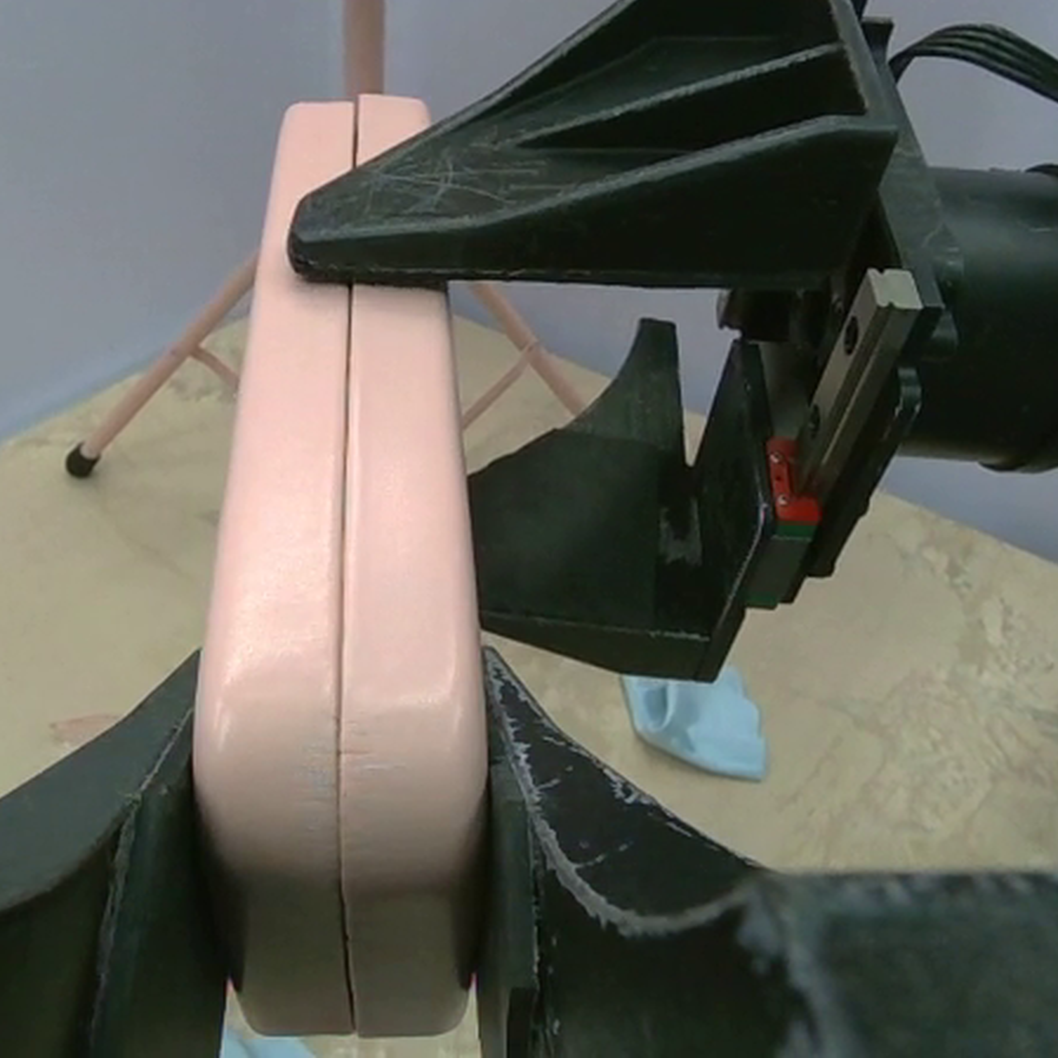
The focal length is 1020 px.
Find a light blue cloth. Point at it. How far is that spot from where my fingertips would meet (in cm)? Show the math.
Where the fingertips would meet: pixel (354, 668), depth ≈ 14.8 cm
Light blue cloth: pixel (696, 717), depth ≈ 56.0 cm
Forward = object depth − fingertip depth = 56.0 − 14.8 = 41.2 cm
Right of the fingertips ≈ 16.7 cm
Down from the fingertips ≈ 9.5 cm
Distance = √(forward² + right² + down²) = √(41.2² + 16.7² + 9.5²) = 45.5 cm
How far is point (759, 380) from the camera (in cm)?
20.1
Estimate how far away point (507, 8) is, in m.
0.756
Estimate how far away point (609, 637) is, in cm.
21.1
